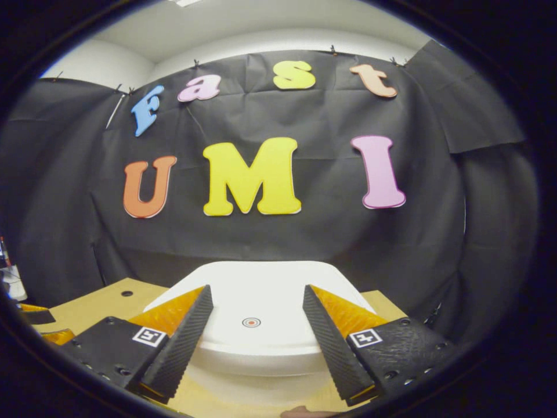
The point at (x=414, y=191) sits 0.555 metres from the camera.
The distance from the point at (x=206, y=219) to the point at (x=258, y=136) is 0.400 metres.
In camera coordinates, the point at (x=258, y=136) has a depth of 0.640 metres.
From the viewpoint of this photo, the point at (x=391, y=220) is 0.572 metres away.
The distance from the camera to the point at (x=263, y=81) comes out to 0.655 metres.
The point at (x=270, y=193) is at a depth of 0.630 metres.
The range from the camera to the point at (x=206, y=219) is 0.642 metres.
